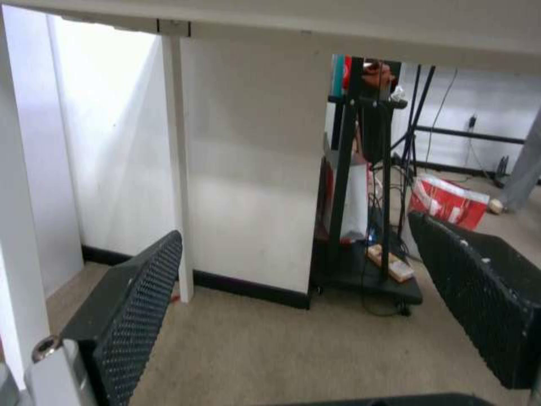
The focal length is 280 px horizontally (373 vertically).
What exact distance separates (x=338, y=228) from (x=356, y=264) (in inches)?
6.81

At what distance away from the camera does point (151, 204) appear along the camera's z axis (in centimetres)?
97.6

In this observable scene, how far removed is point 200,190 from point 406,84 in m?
2.36

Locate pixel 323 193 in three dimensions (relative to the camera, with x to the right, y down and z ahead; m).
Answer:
(0.215, -0.053, 1.182)

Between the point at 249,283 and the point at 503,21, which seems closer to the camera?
the point at 503,21

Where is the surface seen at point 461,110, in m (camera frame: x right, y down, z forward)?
(1.782, -0.710, 2.595)

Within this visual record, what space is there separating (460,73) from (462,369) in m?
2.40

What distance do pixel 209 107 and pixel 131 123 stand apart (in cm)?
27.9

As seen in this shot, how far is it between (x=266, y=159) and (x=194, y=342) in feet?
1.57

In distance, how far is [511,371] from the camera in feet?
0.23

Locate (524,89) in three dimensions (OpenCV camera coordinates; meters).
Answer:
(2.255, -0.816, 2.462)

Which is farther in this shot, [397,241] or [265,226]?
[397,241]

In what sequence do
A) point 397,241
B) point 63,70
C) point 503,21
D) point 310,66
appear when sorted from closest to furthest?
point 503,21, point 310,66, point 63,70, point 397,241

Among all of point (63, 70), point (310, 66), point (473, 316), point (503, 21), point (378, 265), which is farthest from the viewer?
point (378, 265)

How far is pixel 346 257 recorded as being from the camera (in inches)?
45.10

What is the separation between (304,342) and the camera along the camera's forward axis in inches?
34.84

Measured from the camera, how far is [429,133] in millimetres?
2684

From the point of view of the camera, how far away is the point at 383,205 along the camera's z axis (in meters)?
1.00

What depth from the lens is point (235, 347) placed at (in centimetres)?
84.3

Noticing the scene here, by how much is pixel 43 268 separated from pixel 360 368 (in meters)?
1.05

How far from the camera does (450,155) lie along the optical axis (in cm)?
272.5

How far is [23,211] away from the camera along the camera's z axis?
385 millimetres

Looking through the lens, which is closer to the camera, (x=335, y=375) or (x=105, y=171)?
(x=335, y=375)
